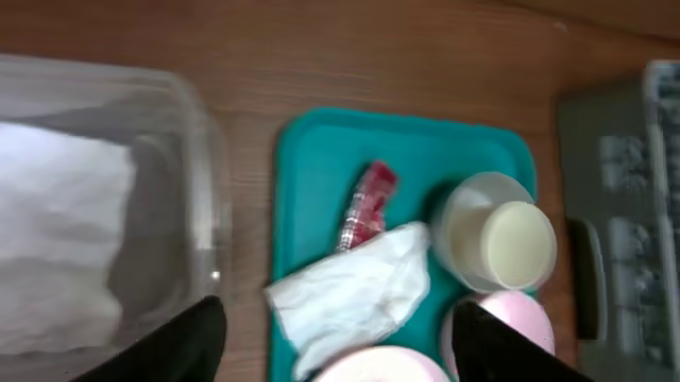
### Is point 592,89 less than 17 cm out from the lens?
No

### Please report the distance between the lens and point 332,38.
34.6 cm

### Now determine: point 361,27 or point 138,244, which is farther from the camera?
Point 361,27

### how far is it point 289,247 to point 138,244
12.3 cm

